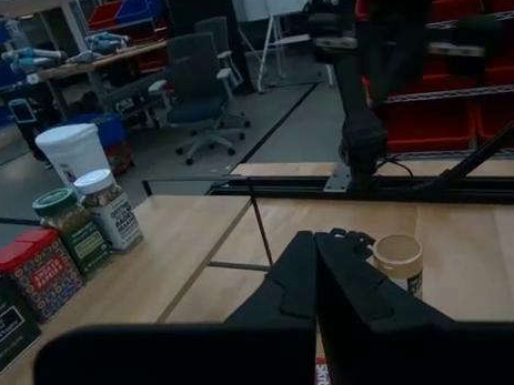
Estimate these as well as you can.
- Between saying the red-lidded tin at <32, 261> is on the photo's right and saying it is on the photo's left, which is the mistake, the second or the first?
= the first
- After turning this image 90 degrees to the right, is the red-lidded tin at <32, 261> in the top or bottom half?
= top
